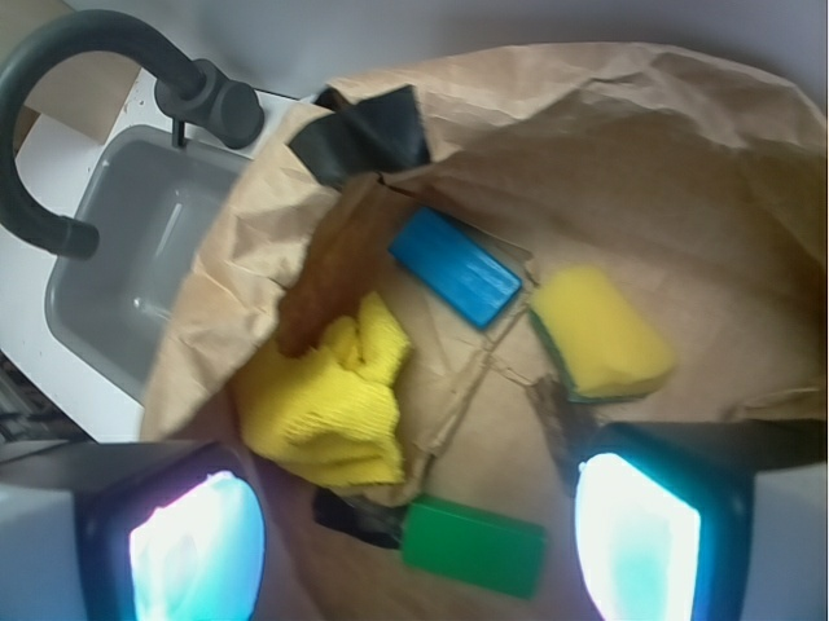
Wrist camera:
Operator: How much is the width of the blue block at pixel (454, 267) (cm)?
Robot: about 3.0 cm
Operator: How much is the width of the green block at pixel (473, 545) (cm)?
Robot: about 3.2 cm
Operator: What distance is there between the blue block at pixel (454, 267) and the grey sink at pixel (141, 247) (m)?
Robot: about 0.313 m
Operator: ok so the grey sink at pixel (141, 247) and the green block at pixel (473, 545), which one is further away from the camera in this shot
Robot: the grey sink
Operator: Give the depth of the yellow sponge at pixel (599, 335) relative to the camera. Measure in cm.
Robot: about 16.3 cm
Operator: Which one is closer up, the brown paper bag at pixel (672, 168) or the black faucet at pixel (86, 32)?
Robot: the brown paper bag
